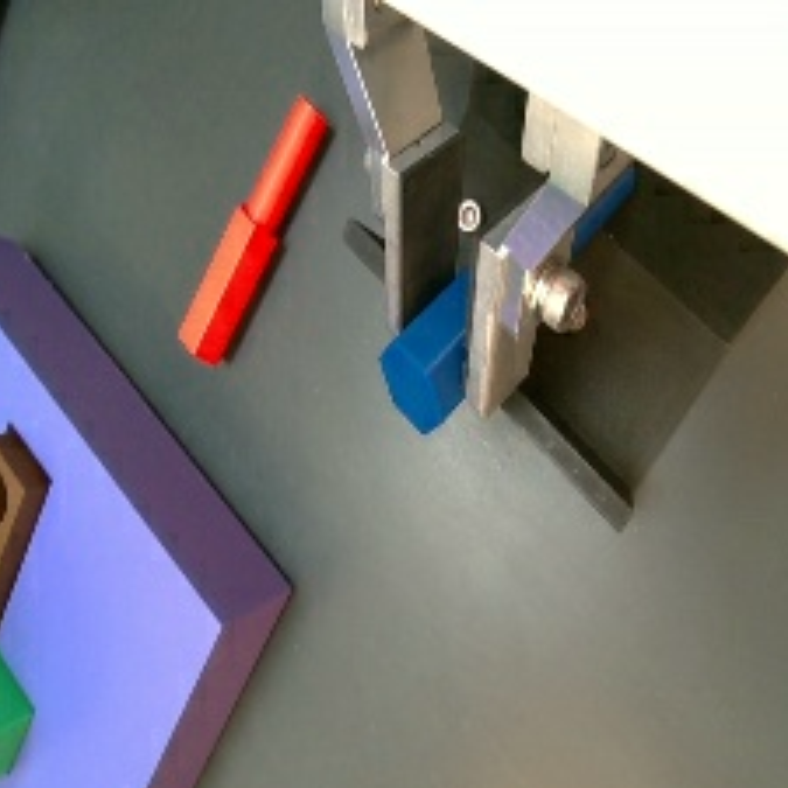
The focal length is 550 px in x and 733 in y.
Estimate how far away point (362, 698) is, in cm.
25.4
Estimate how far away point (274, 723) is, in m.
0.27
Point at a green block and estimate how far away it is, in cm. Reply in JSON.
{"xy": [8, 712], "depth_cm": 24.6}
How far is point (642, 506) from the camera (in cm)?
20.9
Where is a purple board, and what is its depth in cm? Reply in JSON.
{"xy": [141, 607], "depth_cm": 22.7}
